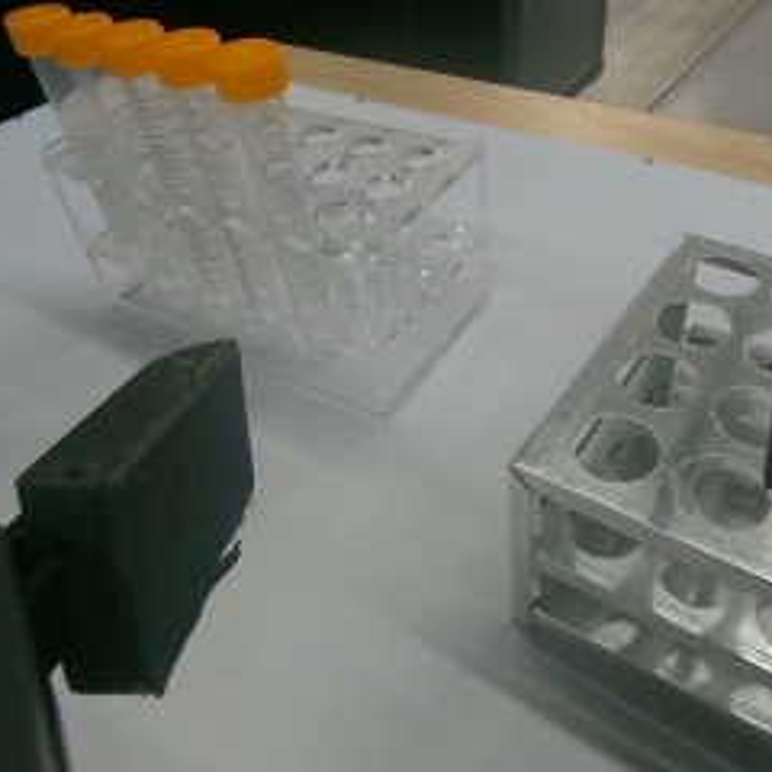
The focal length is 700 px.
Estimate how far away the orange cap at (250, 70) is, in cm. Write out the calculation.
Physical size: about 2.0 cm
Edges: (217, 70), (287, 70)
Size in pixels = 287 - 217 = 70 px
Distance from the camera = focal length * physical size / size in pixels = 700 * 2.0 / 70 = 20.0 cm
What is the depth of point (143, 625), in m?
0.071
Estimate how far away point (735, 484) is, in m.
0.145
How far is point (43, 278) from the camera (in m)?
0.337
